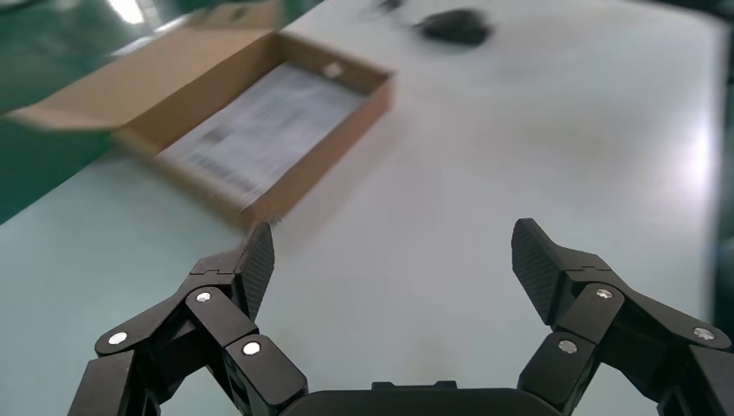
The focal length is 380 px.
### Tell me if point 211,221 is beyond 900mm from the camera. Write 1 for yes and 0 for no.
0

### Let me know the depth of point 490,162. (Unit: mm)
I'd estimate 402mm.

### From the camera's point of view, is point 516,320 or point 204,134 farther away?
That would be point 204,134.

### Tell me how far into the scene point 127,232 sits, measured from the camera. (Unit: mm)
Estimated at 377mm.

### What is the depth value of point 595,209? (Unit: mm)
Roughly 356mm from the viewpoint.

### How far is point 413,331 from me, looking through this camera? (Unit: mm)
Somewhere near 302mm.

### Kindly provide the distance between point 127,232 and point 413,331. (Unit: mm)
Close to 299mm.

